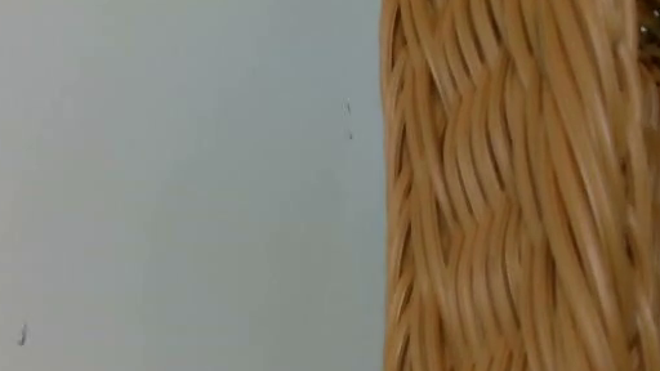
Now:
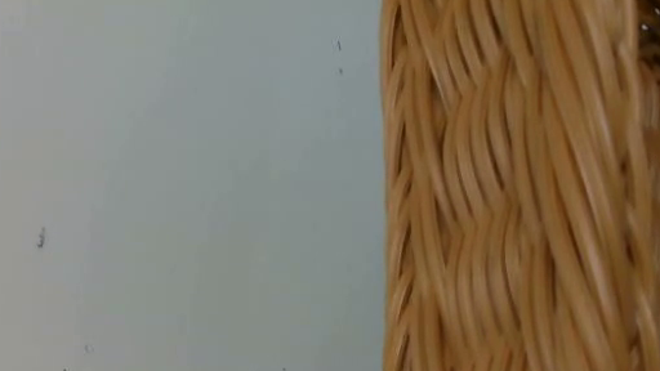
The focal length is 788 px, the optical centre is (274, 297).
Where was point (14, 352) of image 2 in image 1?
out of view
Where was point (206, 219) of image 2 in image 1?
[204, 304]
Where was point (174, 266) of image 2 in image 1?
[169, 357]
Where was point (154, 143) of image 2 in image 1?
[147, 225]
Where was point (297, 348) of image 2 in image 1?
out of view
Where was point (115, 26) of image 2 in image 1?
[106, 101]
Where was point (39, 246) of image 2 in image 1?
[20, 344]
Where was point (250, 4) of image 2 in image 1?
[252, 71]
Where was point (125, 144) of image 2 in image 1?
[116, 228]
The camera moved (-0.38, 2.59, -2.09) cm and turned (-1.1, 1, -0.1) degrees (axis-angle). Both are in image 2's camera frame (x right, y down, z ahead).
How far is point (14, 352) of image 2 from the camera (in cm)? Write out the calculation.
Same point in image 1: out of view, so can't triangulate
Depth ~ 24.5 cm
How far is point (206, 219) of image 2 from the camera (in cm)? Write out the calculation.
Same point in image 1: (204, 304)
Lens distortion: small
Without the rotation = (204, 304) rotated by (1.1, -1, 0.1) degrees = (190, 289)
Disparity in y = 289 - 219 = 70 px
Pixels from centre = 289 - 297 = -8 px
Depth = (focal length * move down - pixels from centre * move ahead) / disparity = (788 * 2.59 - (-8) * (-2.09)) / 70 = (2040.92 - 16.72) / 70 = 2024.2 / 70 = 28.9 cm
